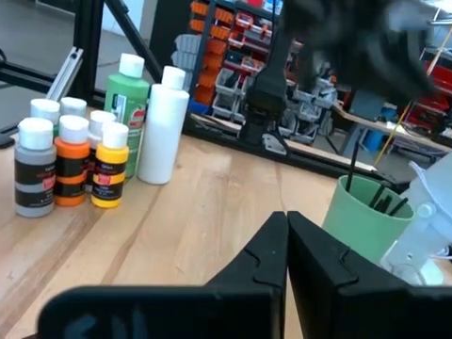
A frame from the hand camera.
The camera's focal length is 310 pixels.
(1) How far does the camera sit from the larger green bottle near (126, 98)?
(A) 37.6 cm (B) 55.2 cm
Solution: (A)
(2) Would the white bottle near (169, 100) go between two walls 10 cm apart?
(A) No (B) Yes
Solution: (B)
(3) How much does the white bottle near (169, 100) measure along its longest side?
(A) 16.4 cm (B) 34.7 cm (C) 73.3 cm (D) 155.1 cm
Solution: (A)
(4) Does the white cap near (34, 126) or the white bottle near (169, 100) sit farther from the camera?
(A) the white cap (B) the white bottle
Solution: (B)
